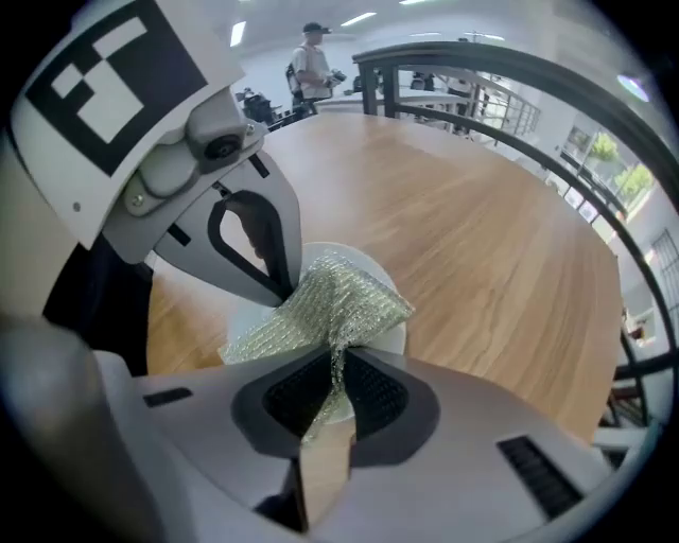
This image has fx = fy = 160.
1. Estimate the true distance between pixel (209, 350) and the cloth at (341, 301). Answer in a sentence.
It's about 16.1 centimeters.
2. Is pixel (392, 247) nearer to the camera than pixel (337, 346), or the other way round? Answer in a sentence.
It looks like pixel (337, 346) is nearer.
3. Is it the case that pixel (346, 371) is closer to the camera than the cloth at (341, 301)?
yes
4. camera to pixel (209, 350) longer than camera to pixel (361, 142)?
no
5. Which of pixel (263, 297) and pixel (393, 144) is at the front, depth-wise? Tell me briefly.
Closer: pixel (263, 297)
